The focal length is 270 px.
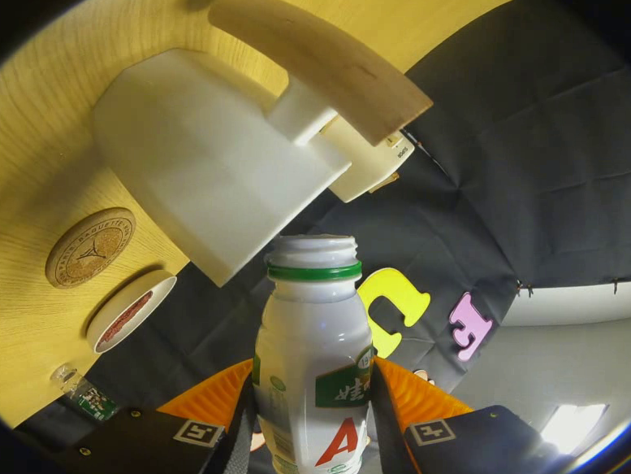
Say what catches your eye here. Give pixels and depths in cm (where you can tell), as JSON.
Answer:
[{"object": "wooden handle", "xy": [320, 62], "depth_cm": 6.0}, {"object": "desk", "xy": [28, 155]}, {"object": "small bottle", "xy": [81, 393]}]

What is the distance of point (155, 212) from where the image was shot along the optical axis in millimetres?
97

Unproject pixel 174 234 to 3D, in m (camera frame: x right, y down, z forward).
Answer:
(-0.058, -0.002, 0.100)

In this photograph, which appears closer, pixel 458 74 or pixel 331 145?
pixel 331 145

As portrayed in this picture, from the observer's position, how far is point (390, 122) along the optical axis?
62 mm

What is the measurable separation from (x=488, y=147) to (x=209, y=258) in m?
1.295

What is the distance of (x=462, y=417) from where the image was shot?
5.9 centimetres

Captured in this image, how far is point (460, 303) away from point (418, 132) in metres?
0.989

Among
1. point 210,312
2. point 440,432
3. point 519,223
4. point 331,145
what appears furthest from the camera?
point 519,223

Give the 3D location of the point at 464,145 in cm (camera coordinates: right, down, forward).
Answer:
(68.8, -50.0, 103.4)

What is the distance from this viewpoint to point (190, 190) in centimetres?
8.6

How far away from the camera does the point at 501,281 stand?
1.380 metres

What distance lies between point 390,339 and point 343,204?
0.636m

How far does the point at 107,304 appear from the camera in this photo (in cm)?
26.9

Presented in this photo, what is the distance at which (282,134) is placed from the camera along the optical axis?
0.293 ft

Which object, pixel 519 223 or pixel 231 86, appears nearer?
pixel 231 86

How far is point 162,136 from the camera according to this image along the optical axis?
0.083 meters

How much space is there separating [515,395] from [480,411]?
2.418 metres
